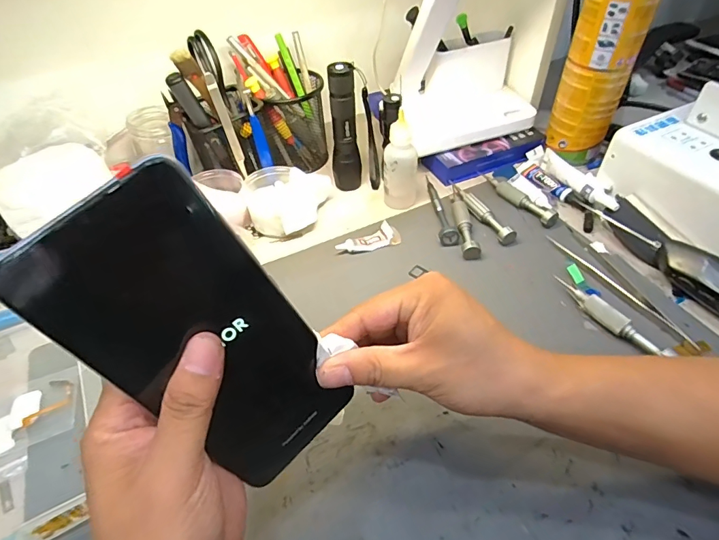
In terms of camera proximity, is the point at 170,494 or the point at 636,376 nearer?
the point at 170,494

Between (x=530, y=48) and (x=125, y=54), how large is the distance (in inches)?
20.91

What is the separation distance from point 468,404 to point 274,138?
1.308ft

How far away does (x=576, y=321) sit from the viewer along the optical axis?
0.36m

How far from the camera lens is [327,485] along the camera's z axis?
277 millimetres

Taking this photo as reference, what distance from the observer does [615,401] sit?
0.20 m

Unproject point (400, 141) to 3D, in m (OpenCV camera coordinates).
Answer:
(0.042, -0.129, 0.435)

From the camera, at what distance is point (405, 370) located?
0.22 metres

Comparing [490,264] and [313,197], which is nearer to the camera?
[490,264]

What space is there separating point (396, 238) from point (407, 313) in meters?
0.21

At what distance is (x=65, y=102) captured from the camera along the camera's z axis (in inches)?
16.44

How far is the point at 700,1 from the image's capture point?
856 millimetres

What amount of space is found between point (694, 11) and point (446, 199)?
31.66 inches

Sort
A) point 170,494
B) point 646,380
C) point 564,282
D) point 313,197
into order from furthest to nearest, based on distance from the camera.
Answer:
point 313,197, point 564,282, point 646,380, point 170,494

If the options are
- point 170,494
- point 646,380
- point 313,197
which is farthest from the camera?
point 313,197

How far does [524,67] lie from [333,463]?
0.51 metres

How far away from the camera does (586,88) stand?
0.46 metres

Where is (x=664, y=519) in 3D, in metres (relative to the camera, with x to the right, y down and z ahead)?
(0.181, 0.149, 0.257)

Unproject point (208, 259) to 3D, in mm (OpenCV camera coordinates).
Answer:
(-62, -4, 178)

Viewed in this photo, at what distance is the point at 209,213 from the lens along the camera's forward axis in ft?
0.56

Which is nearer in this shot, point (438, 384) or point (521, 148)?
point (438, 384)

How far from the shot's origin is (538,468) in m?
0.28

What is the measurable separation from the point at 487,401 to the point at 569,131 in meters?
0.41
